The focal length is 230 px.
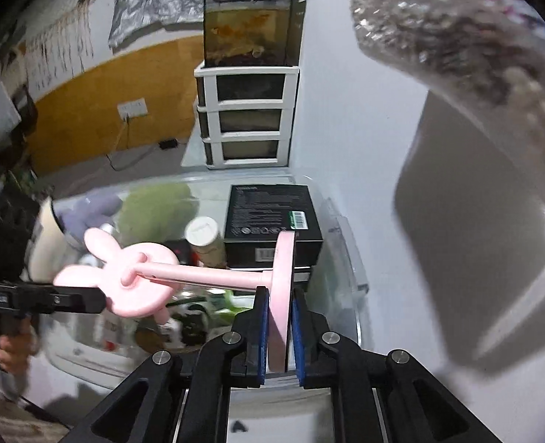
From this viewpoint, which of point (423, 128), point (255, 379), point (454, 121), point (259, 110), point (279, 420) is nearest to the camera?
point (255, 379)

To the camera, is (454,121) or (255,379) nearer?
(255,379)

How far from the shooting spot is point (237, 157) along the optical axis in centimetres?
59.5

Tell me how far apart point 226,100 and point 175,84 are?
2.070 feet

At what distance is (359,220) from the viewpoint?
0.697 ft

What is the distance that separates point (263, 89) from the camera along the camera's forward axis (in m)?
0.447

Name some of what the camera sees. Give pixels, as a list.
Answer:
- clear container [355,255]

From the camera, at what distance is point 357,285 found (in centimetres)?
19.9

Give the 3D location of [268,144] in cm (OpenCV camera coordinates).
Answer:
(-1.2, -20.5, 58.1)

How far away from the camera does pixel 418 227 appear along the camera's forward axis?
0.132m

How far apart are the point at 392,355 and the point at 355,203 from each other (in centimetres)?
17.8

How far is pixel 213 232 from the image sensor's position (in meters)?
0.307

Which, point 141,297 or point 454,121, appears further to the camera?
point 141,297

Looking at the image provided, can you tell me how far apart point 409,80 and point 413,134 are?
0.133ft

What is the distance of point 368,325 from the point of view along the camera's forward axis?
19.0cm

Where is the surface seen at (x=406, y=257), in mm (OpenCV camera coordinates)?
(99, 25, 146)

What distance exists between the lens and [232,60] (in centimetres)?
39.1

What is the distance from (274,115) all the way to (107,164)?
915 mm
